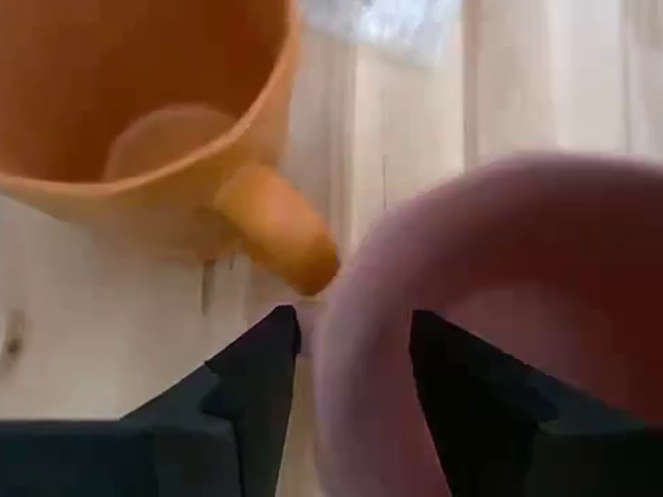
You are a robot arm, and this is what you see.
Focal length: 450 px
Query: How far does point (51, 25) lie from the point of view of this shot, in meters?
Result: Approximately 0.127 meters.
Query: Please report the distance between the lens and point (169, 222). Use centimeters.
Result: Approximately 11.3 centimeters.
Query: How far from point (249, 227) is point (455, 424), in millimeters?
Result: Approximately 61 millimeters.
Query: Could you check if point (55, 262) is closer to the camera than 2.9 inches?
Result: No.
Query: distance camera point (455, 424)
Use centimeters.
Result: Approximately 8.2 centimeters.
